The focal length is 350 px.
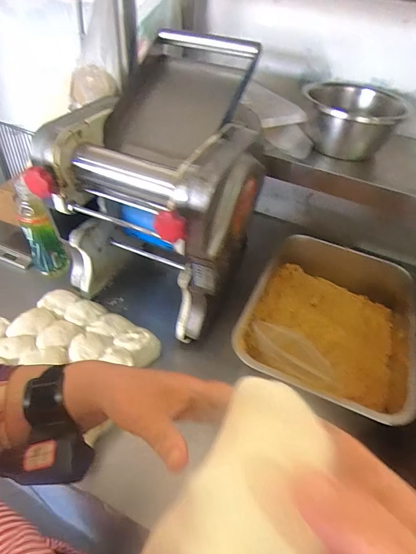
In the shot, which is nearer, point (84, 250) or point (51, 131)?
point (51, 131)

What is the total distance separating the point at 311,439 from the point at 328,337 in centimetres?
47.8

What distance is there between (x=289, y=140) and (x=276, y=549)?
2.246ft

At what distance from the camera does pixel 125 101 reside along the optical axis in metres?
0.587

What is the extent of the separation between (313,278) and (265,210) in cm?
37.7

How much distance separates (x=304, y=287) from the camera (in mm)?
689

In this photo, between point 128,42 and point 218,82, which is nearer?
point 218,82

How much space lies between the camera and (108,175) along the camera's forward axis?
51.9 centimetres

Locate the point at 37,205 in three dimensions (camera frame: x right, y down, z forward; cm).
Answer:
(-33.3, -14.0, 68.5)

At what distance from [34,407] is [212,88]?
602mm

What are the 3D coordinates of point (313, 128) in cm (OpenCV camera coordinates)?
(20.2, -28.6, 67.3)

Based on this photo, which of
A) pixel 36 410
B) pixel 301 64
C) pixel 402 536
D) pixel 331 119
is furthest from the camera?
pixel 301 64

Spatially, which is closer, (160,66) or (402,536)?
(402,536)

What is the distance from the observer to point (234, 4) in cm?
69.3

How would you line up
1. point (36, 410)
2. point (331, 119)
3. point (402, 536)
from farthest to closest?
1. point (331, 119)
2. point (36, 410)
3. point (402, 536)

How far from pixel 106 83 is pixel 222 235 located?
349mm

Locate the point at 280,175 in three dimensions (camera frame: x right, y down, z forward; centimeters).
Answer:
(14.1, -19.7, 68.0)

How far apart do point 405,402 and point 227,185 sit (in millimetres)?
377

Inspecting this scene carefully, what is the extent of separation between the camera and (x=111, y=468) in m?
0.538

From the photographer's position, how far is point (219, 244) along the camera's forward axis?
19.21 inches

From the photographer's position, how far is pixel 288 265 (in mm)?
725

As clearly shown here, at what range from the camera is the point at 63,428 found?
0.306 metres

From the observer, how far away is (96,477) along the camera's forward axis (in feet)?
1.747
